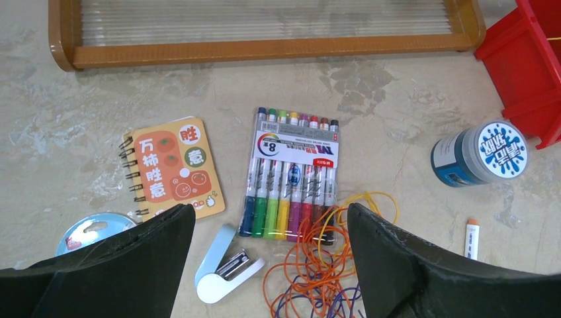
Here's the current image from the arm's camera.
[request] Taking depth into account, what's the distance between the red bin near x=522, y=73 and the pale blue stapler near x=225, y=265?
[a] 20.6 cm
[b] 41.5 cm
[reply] b
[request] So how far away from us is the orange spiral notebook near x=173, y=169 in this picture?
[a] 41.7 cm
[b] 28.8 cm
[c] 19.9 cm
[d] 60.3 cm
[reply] b
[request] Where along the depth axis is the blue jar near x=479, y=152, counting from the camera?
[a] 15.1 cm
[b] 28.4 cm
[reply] b
